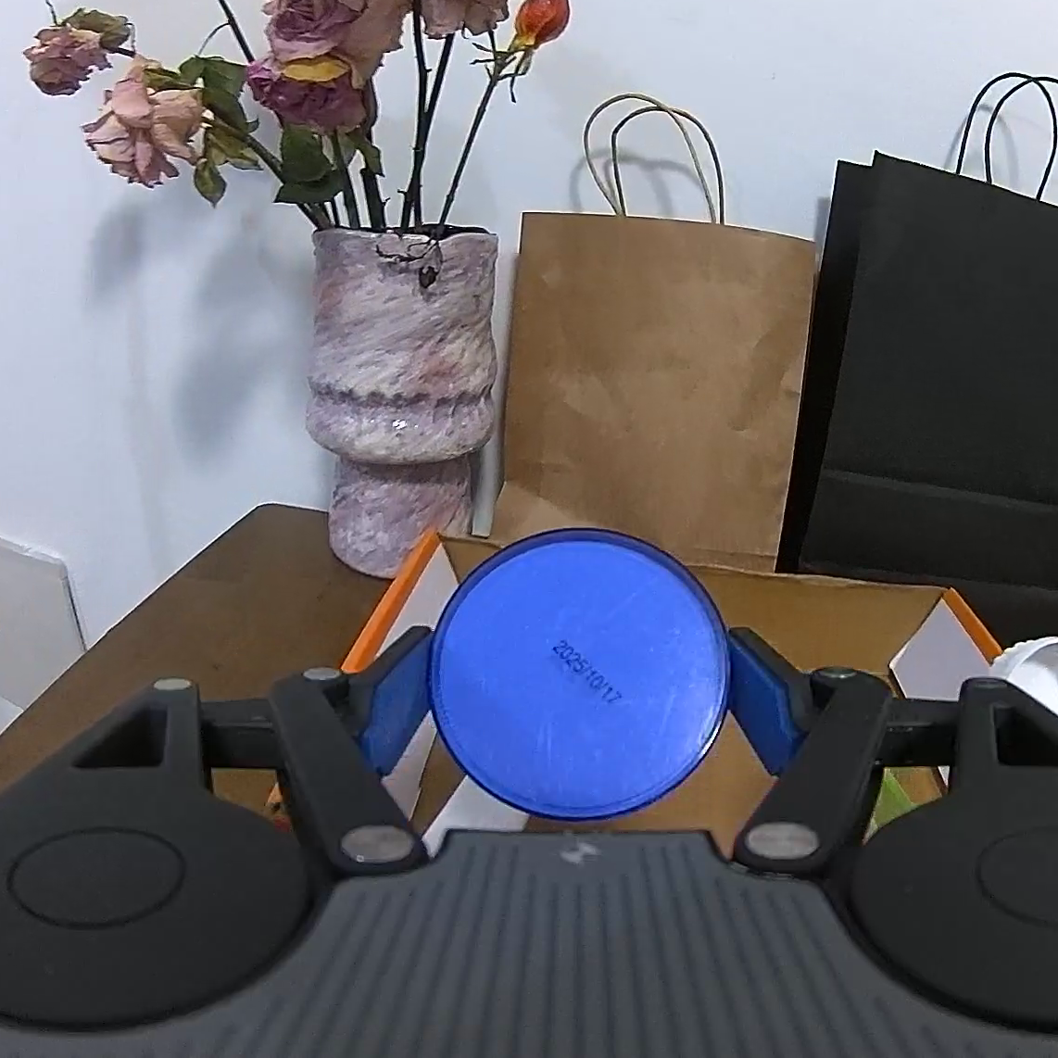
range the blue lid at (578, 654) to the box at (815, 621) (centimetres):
30.8
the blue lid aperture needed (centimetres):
6.1
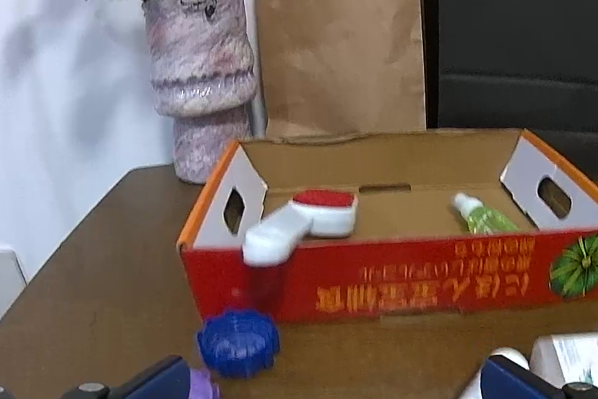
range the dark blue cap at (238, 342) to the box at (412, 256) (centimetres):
12.4
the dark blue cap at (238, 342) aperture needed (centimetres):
5.3
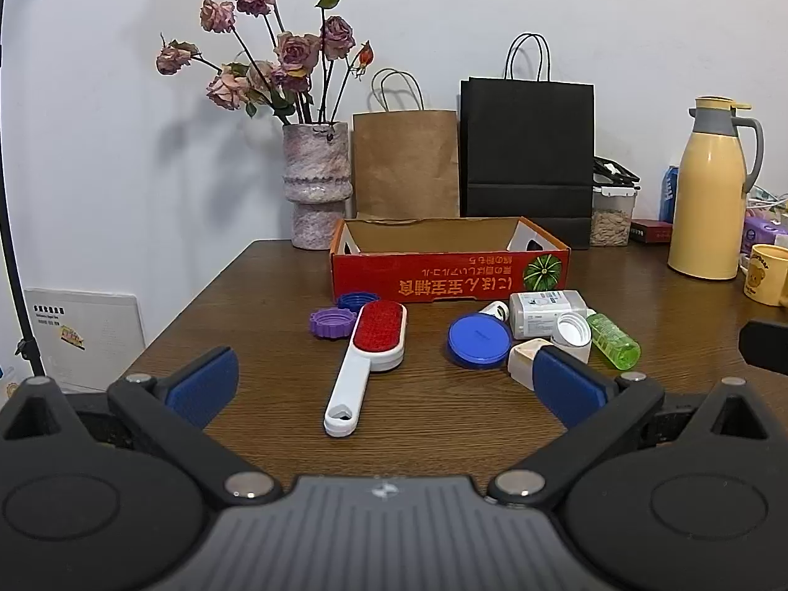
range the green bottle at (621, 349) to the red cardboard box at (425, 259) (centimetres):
27.4
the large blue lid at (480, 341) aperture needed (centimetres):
6.6
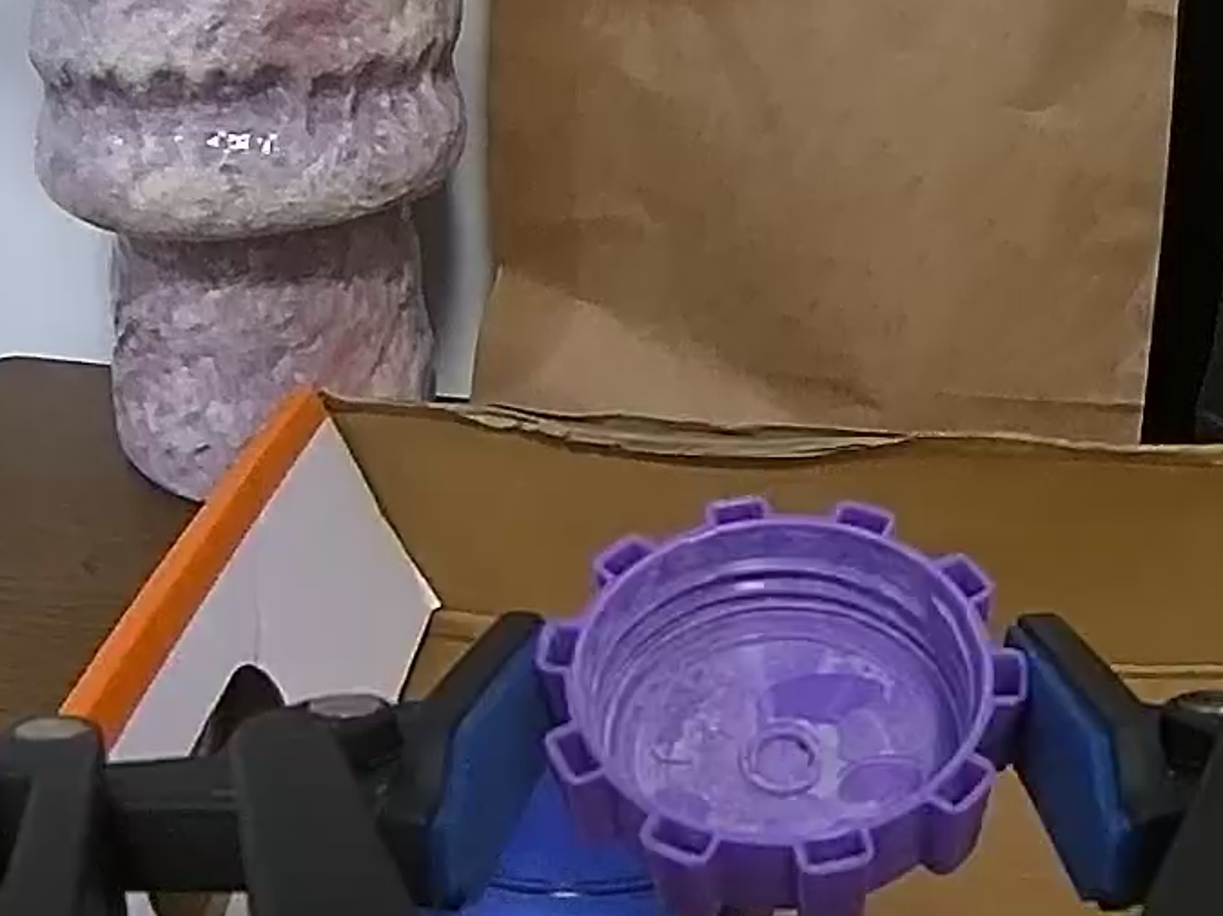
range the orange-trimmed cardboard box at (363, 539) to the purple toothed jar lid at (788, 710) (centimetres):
19.6
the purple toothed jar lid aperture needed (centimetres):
4.8
